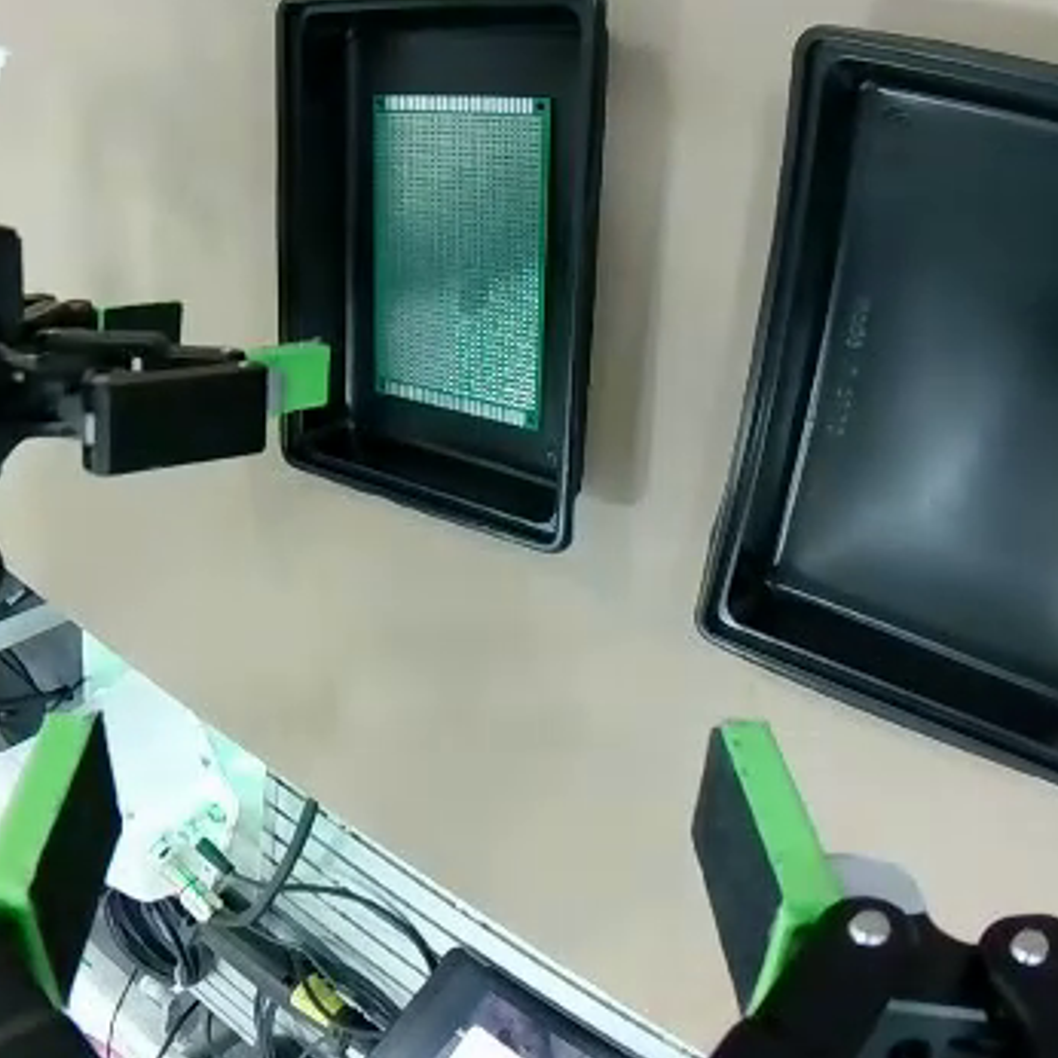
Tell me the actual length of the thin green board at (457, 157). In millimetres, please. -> 119 millimetres
